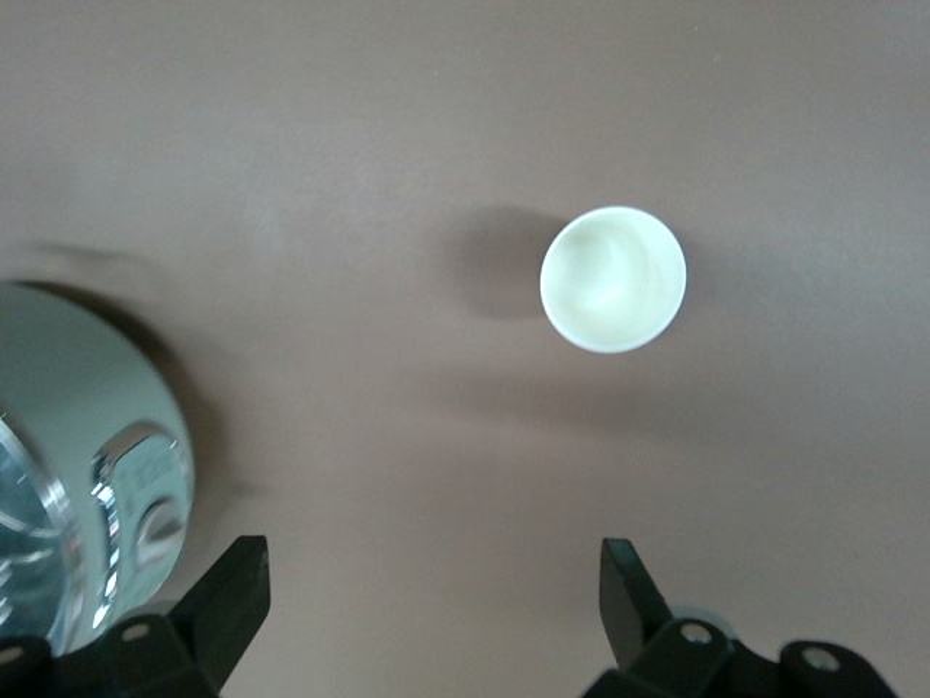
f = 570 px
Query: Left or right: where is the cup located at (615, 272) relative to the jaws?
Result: right
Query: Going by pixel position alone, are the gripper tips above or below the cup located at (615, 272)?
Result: below
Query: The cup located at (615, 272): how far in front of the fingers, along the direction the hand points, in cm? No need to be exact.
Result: 17 cm
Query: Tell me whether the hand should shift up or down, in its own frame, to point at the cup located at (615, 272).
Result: up
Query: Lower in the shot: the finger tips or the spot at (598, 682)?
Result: the spot at (598, 682)
